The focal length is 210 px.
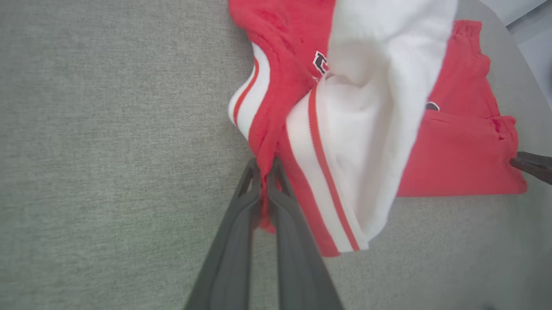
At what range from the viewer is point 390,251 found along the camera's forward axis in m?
0.184

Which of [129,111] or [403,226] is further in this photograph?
[403,226]

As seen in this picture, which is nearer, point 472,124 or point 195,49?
point 195,49

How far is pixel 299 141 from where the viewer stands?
9.5cm

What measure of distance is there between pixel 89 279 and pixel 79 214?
0.039 m

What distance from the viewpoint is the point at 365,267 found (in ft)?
0.572

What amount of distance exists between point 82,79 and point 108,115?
0.109ft

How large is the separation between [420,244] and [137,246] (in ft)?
0.769

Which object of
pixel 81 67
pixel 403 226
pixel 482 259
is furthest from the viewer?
pixel 482 259

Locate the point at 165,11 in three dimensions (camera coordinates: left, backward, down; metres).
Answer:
(0.092, -0.177, -0.115)

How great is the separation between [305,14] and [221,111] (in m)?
0.126

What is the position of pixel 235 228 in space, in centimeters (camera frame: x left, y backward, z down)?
(1.2, -6.7, 2.6)

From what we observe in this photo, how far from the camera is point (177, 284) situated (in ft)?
0.429

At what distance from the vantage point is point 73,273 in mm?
116

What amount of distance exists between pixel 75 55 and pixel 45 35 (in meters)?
0.029

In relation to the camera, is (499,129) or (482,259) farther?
(499,129)

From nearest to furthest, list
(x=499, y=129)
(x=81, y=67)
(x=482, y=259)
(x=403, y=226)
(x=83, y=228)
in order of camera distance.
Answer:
(x=83, y=228)
(x=81, y=67)
(x=403, y=226)
(x=482, y=259)
(x=499, y=129)

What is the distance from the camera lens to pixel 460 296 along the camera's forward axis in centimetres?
20.3

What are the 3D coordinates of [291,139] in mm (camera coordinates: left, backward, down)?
(-8, -96, -4)

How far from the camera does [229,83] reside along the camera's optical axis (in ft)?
0.568

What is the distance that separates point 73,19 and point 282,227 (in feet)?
0.713

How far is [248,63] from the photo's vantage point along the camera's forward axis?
18.3 centimetres

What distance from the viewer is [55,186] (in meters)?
0.123
